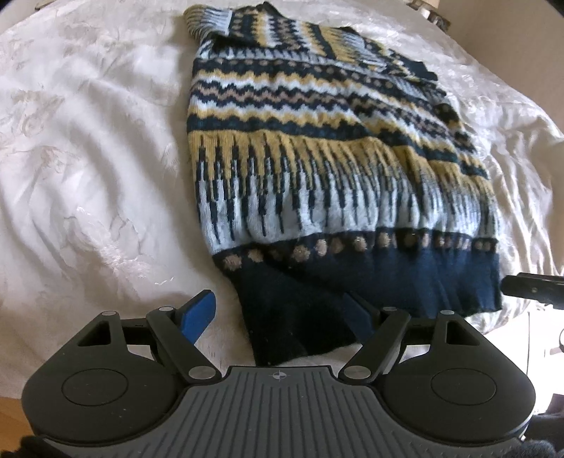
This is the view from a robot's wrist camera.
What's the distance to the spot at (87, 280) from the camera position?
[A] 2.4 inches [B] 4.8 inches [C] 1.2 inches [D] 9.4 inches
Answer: B
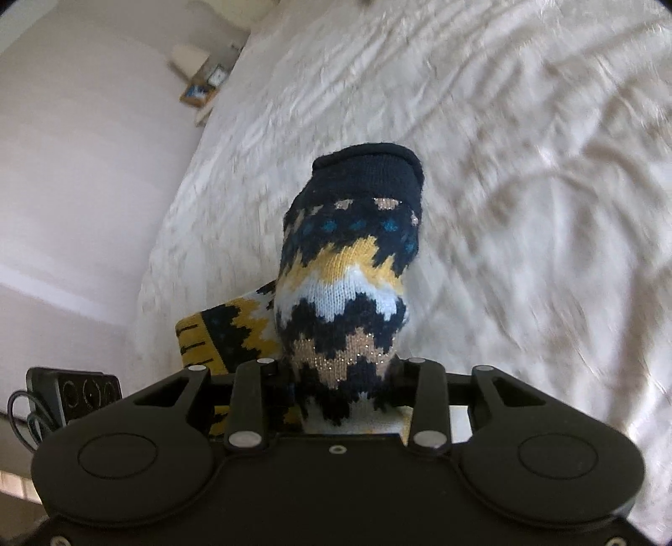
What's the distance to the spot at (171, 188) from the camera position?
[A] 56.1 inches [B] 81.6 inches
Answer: A
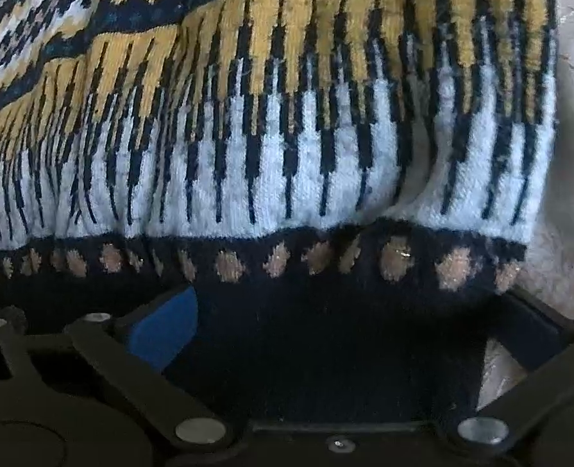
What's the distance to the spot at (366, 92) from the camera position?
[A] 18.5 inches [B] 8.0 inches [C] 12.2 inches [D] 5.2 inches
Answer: D
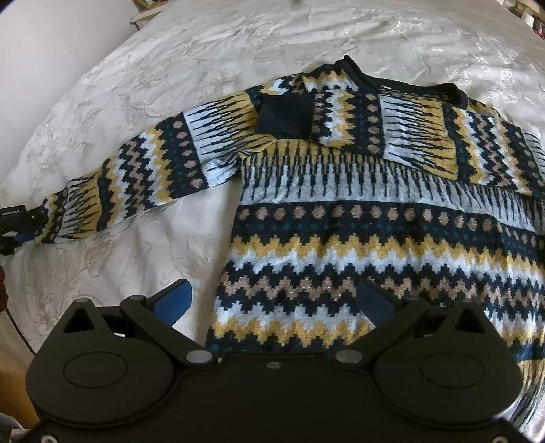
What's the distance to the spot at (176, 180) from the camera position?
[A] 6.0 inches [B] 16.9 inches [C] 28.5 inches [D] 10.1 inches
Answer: D
